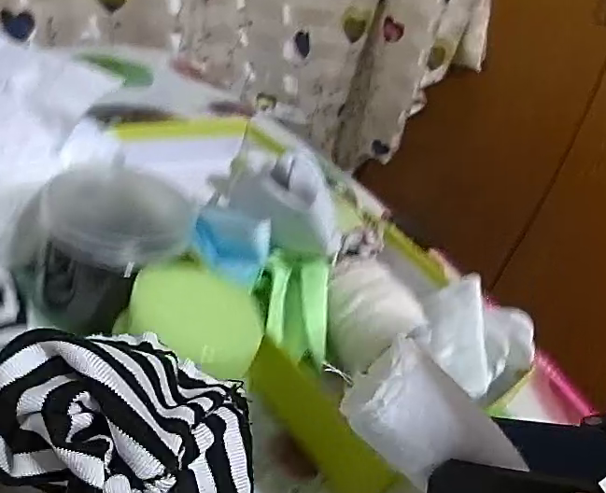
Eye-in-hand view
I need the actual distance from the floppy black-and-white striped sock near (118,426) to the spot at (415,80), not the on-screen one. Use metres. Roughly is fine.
1.03
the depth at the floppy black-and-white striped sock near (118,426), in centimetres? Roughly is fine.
11
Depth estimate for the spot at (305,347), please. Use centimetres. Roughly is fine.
27
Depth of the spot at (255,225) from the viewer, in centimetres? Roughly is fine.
28
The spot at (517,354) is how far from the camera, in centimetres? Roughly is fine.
29
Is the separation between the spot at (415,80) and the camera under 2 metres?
Yes.
